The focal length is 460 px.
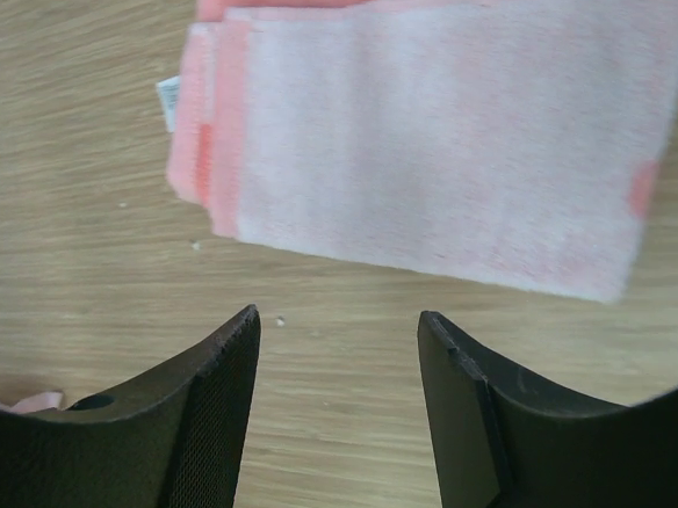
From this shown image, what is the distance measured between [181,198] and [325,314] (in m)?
0.121

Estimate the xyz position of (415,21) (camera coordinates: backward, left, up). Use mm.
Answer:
(-210, -35, 107)

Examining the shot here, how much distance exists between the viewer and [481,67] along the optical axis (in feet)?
0.661

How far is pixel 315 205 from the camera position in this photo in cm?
24.1

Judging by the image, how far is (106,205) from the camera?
32.6 cm

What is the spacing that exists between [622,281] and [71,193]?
35.5 cm

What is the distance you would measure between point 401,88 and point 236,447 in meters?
0.172

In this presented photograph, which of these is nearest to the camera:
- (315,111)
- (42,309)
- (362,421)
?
(315,111)

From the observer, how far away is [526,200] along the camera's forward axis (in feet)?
0.685

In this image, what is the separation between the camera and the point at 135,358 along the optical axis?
0.349 meters

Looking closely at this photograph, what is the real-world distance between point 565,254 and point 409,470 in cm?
16.6

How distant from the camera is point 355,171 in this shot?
231 millimetres

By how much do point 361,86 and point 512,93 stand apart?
0.071m

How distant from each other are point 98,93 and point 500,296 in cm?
28.5

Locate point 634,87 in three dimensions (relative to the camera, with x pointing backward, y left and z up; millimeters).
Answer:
(-189, -125, 71)

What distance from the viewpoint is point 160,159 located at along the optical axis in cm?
30.0

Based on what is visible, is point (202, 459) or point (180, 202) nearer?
point (202, 459)

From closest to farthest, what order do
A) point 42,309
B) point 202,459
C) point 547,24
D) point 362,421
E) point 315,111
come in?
point 202,459
point 547,24
point 315,111
point 362,421
point 42,309

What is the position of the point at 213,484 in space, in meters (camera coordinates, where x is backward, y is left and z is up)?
(-0.096, 0.027, -0.049)

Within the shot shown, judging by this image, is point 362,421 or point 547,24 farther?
point 362,421

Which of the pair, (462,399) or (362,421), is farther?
(362,421)

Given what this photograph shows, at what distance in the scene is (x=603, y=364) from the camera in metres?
0.226

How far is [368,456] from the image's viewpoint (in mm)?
291
